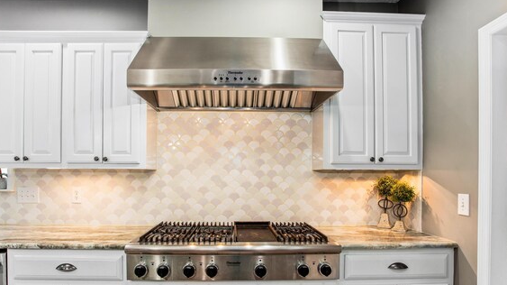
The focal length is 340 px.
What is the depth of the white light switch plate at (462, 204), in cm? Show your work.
Edge pixels: (463, 193), (463, 216)
True size ≈ 13.0 cm
Size in pixels = 216 - 193 = 23 px
Depth = focal length * true size / size in pixels = 340 * 13.0 / 23 = 192.2 cm
